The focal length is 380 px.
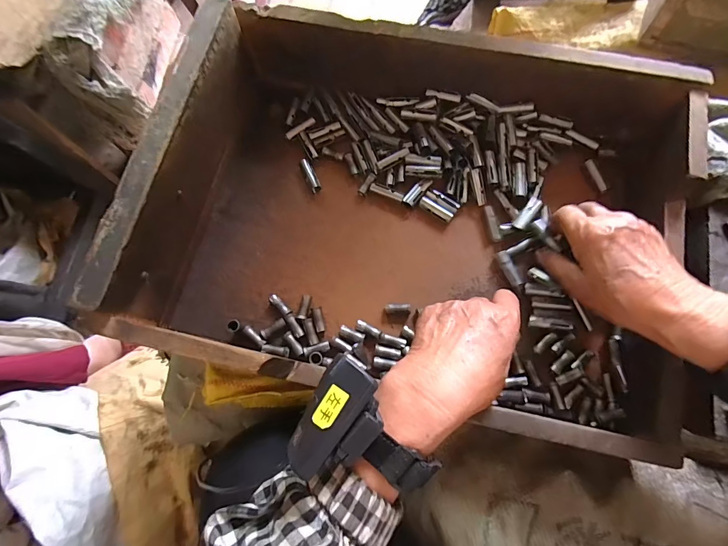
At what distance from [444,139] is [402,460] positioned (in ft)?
1.004

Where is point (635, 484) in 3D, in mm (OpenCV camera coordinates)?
(228, 177, 317)

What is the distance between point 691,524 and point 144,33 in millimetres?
1008

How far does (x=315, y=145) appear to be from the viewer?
1.349 ft

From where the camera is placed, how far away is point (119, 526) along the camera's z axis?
17.48 inches

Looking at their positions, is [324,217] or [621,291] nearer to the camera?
[621,291]

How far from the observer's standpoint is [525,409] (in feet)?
1.092

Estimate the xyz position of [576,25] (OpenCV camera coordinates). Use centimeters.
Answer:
(27.4, -31.9, 48.7)

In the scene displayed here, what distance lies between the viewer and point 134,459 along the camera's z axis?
0.483 meters

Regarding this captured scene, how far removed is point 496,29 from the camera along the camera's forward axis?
0.483 meters

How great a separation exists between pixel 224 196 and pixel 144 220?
119 mm

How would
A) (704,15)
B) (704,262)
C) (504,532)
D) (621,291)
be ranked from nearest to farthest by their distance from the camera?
1. (621,291)
2. (504,532)
3. (704,262)
4. (704,15)

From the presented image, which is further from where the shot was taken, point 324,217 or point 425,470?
point 324,217

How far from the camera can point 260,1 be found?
1.022m

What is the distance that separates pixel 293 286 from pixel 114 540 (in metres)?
0.369

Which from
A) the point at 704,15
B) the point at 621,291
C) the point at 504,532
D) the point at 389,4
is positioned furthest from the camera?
the point at 389,4

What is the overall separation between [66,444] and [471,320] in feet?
1.697

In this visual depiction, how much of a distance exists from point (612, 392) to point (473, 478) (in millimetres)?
145

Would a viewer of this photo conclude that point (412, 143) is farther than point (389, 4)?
No

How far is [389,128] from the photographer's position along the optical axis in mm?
403

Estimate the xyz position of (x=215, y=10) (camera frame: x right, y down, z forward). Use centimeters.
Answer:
(-13.2, -23.3, 33.6)

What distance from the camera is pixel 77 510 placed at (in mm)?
429

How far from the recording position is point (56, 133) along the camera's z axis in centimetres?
75.4
